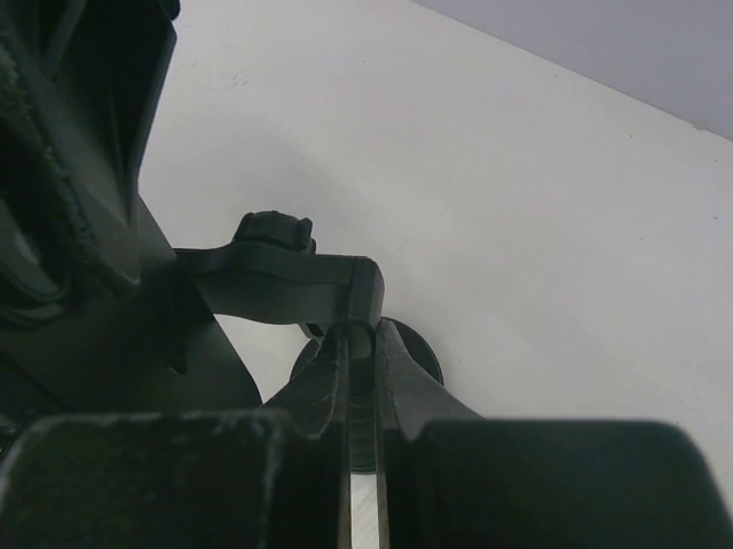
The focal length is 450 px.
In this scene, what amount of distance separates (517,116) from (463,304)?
0.681ft

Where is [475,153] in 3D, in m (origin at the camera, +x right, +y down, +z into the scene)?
(0.100, -0.118, 0.413)

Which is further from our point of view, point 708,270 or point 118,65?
point 708,270

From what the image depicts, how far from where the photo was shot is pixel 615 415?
28.8cm

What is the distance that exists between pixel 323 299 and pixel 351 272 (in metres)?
0.012

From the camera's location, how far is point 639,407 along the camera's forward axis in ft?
0.944

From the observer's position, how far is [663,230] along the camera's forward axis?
344 millimetres

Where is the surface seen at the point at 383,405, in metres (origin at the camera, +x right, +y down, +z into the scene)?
(0.003, 0.023, 0.083)

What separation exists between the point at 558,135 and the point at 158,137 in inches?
16.76

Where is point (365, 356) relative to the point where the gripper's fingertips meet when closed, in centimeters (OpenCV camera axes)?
(0.1, 0.4, -2.1)

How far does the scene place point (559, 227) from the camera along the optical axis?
361mm

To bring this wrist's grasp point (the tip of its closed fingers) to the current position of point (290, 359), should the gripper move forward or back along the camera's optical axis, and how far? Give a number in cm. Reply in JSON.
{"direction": "forward", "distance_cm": 19.7}

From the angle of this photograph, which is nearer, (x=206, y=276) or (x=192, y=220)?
(x=206, y=276)

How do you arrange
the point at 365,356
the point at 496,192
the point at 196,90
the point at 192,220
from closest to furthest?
the point at 365,356 < the point at 496,192 < the point at 192,220 < the point at 196,90

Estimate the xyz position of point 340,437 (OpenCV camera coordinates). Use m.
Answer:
(-0.004, 0.024, 0.069)

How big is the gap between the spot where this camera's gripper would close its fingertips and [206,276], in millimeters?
53

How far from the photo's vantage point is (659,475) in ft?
0.102

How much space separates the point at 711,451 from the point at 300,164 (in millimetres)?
395

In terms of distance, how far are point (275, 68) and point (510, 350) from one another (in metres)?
0.427

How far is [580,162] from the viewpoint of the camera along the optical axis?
38.8 cm

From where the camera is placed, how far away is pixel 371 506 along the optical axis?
28.7 cm

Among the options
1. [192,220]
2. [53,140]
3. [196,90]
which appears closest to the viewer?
[53,140]

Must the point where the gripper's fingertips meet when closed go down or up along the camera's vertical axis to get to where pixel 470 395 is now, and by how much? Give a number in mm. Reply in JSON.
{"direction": "down", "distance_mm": 62}

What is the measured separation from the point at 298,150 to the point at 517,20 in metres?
0.262

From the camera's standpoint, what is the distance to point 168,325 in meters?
0.129

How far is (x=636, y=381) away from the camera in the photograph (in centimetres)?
29.6

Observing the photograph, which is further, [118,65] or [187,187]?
[187,187]
